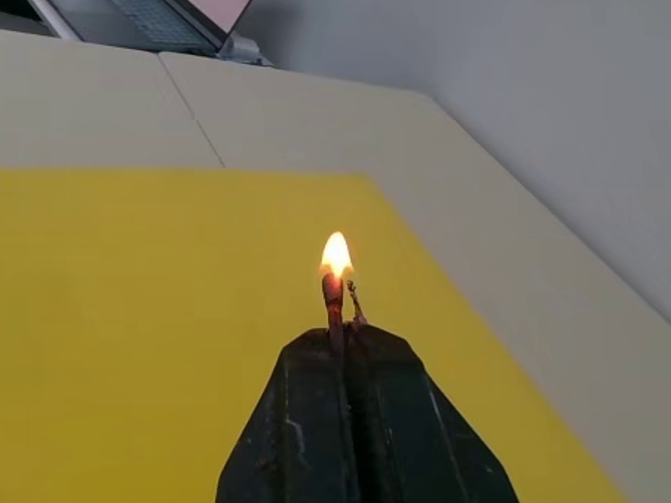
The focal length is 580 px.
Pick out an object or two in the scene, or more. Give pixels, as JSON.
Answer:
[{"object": "match", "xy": [331, 301]}]

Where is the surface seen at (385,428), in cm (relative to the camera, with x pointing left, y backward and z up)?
(-0.6, -6.8, -2.1)

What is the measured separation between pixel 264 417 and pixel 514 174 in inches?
27.00

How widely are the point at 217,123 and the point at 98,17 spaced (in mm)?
583

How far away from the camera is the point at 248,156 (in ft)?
1.574

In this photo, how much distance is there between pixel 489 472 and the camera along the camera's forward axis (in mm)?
66

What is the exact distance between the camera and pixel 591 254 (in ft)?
1.998

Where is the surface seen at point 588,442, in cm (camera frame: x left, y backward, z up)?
(-16.1, -37.6, -12.3)

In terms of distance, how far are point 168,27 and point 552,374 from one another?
88.7cm

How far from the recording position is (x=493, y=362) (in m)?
0.382

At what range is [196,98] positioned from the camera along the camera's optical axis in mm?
525

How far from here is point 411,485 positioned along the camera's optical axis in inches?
2.42

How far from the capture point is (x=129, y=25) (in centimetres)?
95.6

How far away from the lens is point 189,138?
46.4 cm
